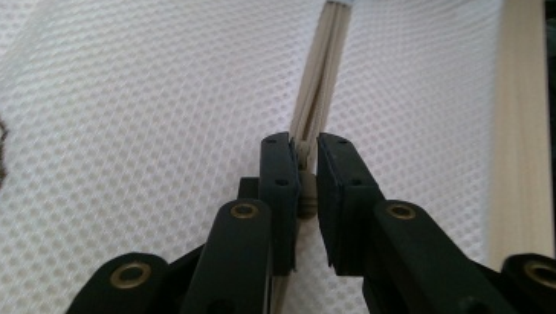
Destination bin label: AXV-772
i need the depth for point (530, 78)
Maybe 16.1 cm.
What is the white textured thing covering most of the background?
It's a white mesh fabric with a honeycomb-like pattern.
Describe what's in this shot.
A black two-finger gripper is closing around a beige knotted cord or strap that lies over white mesh fabric, with a pale wooden edge to the right.
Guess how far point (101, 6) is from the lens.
It's 13.6 cm away.
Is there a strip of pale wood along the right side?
Yes, there is.
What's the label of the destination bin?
The destination bin label is AXV-772.
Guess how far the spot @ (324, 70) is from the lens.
It's roughly 14.2 cm from the lens.
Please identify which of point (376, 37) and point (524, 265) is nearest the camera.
That's point (524, 265).
